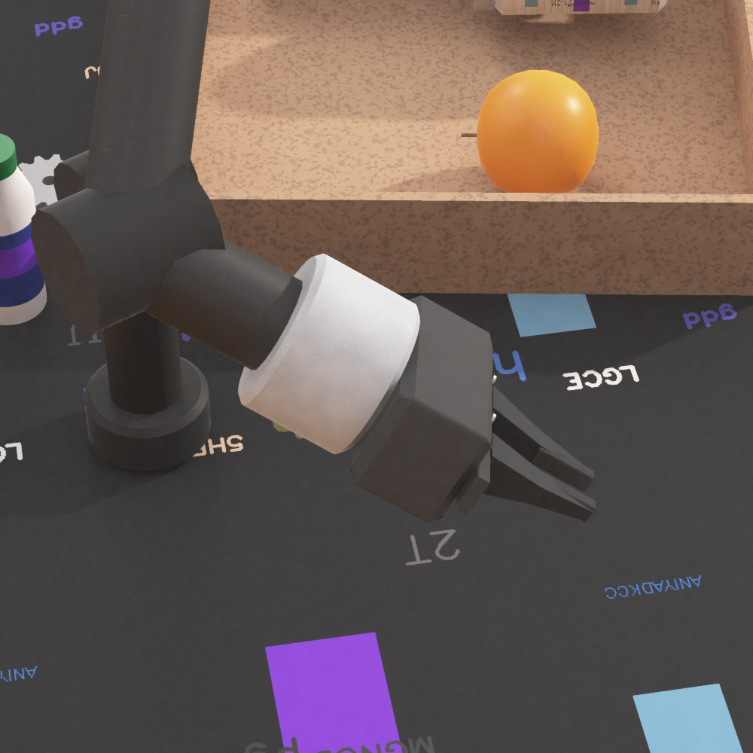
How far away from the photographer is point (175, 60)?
3.456 ft

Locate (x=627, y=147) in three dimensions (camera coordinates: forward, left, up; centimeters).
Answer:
(171.1, -16.5, 15.1)

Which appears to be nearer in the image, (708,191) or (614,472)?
(614,472)

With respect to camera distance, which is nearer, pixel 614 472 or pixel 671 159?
pixel 614 472

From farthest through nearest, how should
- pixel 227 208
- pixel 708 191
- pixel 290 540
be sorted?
1. pixel 708 191
2. pixel 227 208
3. pixel 290 540

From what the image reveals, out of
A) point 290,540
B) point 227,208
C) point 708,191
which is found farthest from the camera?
point 708,191

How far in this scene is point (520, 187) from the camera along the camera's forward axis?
1.634 m

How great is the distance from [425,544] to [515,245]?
0.220 metres

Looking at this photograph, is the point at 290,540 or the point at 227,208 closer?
the point at 290,540

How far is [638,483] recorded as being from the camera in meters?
1.497

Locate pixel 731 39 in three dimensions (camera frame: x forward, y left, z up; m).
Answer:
(1.774, -0.242, 0.229)

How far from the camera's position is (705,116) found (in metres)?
1.734

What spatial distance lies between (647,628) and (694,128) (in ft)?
1.424

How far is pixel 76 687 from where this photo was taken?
1.392 meters

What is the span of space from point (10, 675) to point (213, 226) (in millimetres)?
433

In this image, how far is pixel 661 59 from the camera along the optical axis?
177.8cm

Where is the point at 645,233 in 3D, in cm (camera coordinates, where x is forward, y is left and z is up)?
(157.8, -16.3, 8.6)

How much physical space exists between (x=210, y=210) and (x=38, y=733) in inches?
16.71

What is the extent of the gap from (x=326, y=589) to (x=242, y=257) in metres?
0.418

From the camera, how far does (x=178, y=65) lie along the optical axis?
105.4 cm

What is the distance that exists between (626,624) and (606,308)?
0.835ft

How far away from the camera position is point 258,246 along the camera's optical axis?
159.0cm

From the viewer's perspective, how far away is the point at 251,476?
150.3 cm
